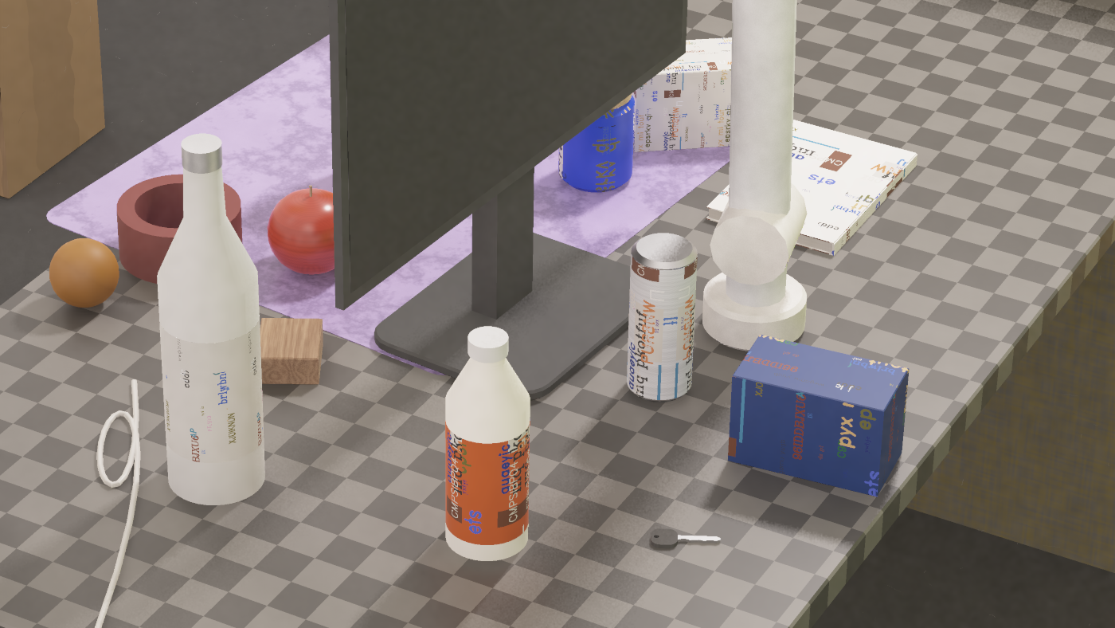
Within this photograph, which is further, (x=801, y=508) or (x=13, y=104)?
(x=13, y=104)

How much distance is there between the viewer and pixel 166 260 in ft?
8.390

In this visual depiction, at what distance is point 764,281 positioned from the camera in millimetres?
2803

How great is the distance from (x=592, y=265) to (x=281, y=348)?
30.3 cm

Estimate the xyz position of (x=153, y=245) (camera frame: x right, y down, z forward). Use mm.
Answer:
(-343, -59, 2891)

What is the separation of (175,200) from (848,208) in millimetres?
593

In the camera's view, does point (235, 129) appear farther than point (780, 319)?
Yes

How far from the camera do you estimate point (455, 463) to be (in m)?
2.550

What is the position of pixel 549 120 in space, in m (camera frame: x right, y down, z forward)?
(-0.007, -0.159, 2.803)

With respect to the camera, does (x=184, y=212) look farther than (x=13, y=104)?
No

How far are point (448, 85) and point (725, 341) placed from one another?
14.05 inches

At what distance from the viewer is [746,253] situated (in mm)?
2793

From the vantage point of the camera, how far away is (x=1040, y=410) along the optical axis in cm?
368.3

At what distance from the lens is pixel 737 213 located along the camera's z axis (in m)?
2.783

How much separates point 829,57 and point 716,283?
48.7 cm

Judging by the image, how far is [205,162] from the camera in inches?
98.58

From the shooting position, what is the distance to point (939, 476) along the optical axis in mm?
3793

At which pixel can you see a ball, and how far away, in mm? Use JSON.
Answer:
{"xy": [84, 272], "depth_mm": 2841}

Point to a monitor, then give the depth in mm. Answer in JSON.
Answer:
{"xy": [474, 147], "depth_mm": 2710}
